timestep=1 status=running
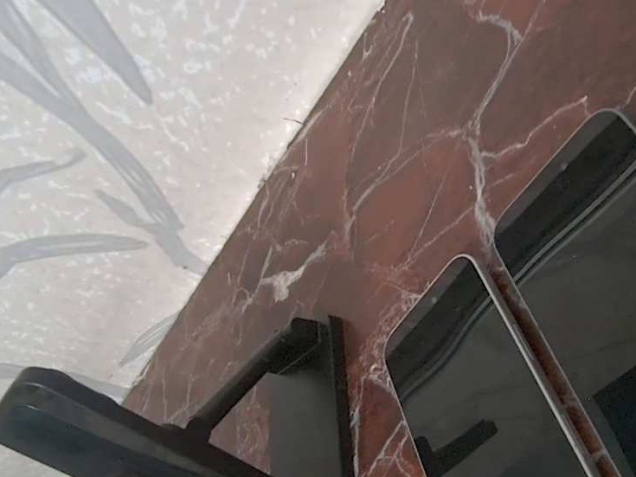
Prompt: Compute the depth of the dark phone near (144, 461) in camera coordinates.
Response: 26.5 cm

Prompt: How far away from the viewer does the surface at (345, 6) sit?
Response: 45.5 cm

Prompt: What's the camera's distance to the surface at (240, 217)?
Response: 56.3 cm

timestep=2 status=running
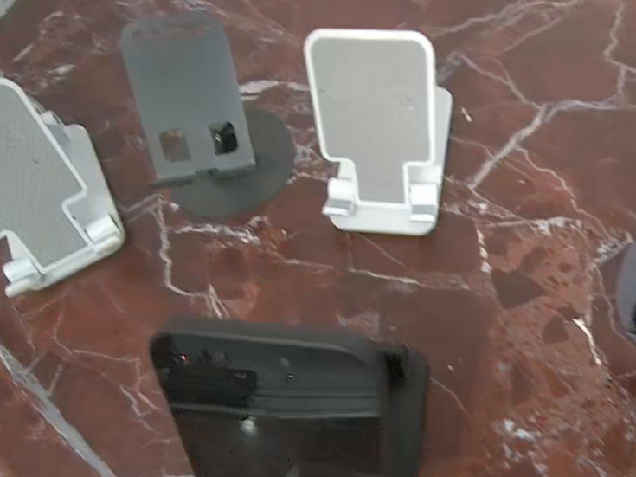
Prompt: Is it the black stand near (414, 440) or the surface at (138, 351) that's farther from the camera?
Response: The surface at (138, 351)

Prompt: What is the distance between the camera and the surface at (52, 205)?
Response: 37.5 cm

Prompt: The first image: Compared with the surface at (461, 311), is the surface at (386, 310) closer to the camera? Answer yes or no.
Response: No

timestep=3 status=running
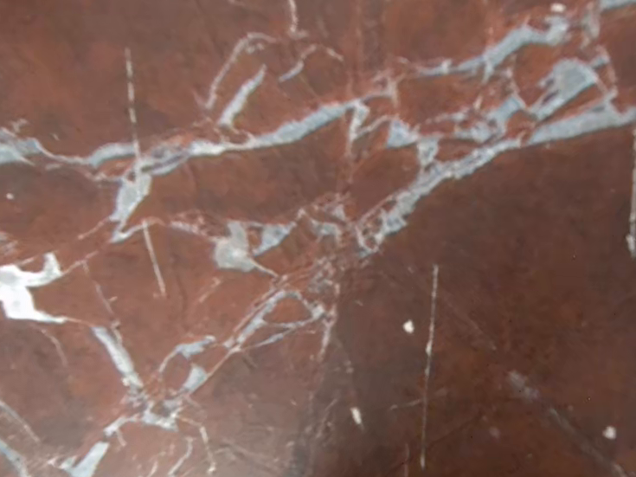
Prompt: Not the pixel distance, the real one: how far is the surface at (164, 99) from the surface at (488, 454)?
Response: 8.8 cm

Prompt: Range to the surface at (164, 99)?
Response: 12.3 cm

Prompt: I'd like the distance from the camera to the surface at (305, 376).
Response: 11.1 cm

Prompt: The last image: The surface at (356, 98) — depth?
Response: 11.2 cm

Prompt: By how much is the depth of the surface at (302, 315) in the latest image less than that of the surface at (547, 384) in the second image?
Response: 17.4 cm

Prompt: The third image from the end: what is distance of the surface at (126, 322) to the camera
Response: 63.6 cm

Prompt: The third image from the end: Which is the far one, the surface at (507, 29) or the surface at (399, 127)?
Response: The surface at (399, 127)

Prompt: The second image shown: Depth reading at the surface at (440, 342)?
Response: 31.4 cm

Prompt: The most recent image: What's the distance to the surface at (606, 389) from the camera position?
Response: 9.5 cm

